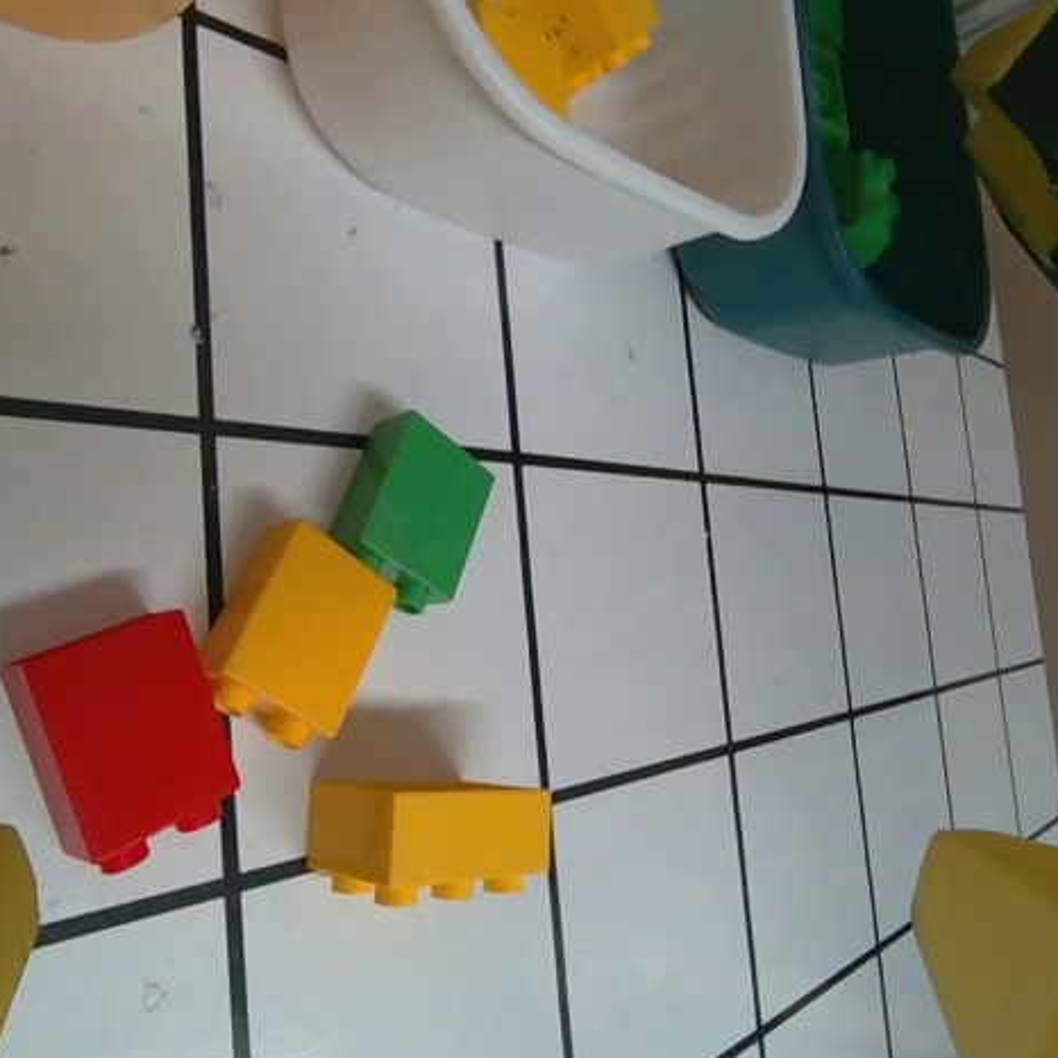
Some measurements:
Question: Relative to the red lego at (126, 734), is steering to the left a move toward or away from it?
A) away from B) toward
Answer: B

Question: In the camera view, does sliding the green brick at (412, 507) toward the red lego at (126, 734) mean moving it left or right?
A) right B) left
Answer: B

